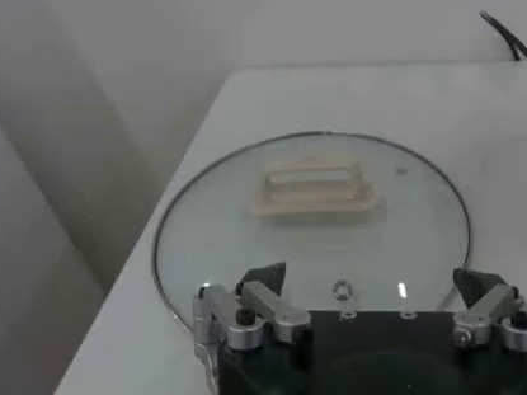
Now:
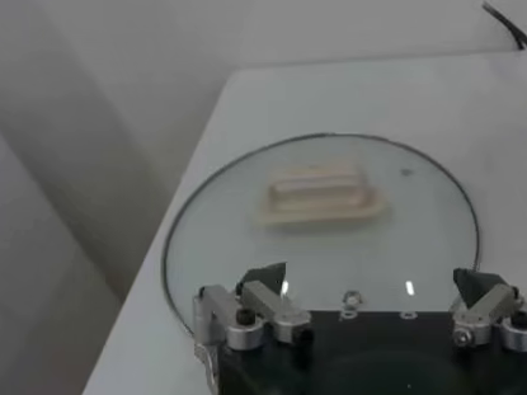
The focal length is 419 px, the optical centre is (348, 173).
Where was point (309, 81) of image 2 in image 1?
[307, 83]
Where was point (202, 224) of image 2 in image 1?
[195, 214]
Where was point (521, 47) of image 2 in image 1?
[517, 57]
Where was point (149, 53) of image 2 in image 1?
[149, 50]
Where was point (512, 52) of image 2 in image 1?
[509, 62]
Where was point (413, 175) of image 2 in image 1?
[408, 175]
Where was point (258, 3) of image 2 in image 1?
[260, 4]
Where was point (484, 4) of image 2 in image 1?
[482, 13]
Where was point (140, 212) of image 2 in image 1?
[132, 210]
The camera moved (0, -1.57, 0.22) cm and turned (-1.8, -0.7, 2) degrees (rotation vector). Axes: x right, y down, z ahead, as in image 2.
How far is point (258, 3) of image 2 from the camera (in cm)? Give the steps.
Same point in image 1: (260, 4)
Lens distortion: small
Corrected for the turn = (260, 4) rotated by (1.8, 0.7, -2) degrees = (258, -8)
Shift in y = -8 − 3 = -11 px
Pixels from centre = -8 − 173 = -181 px
Depth = (focal length × move down − pixels from centre × move ahead) / shift = (419 × (-1.57) − (-181) × 0.22) / (-11) = (-657.83 − (-39.82)) / (-11) = -618.01 / (-11) = 56.2 cm
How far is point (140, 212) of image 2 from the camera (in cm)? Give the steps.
Same point in image 1: (132, 210)
Lens distortion: small
Corrected for the turn = (132, 210) rotated by (1.8, 0.7, -2) degrees = (140, 204)
Shift in y = 204 − 212 = -8 px, too small to triangulate
Depth ≈ 80.3 cm
